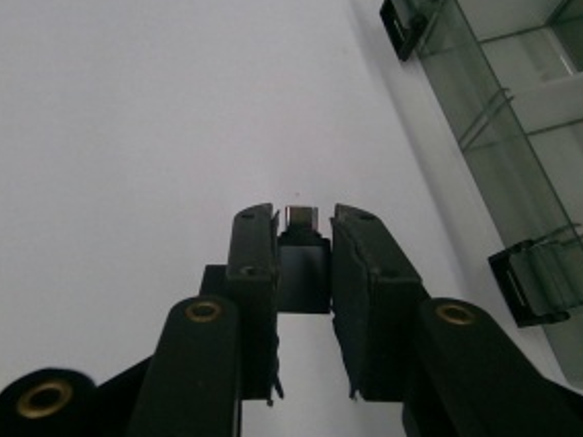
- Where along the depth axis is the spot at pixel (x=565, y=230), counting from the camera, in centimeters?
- ~14.0 cm.
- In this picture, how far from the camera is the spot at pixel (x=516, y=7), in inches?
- ~7.4 in.
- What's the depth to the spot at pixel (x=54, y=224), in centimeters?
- ~17.8 cm.
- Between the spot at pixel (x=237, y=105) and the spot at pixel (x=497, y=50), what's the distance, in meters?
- ~0.120 m.
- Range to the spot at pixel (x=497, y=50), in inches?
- ~8.1 in.
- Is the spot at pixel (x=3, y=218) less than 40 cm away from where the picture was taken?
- Yep.
